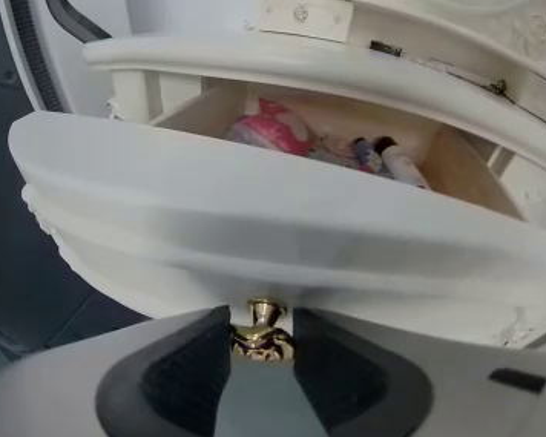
The range from the camera to pixel (152,5) is 46.3 cm.
The small brass knob near (264,331) appears at a camera distance of 9.4 cm.
Checking pixel (212,397) against pixel (276,14), the farther from the camera turns out to be pixel (276,14).
The small brass knob near (264,331) and pixel (240,62) sit about 18.6 cm from each other.
Checking pixel (447,353) against pixel (263,65), the one with less depth is pixel (447,353).
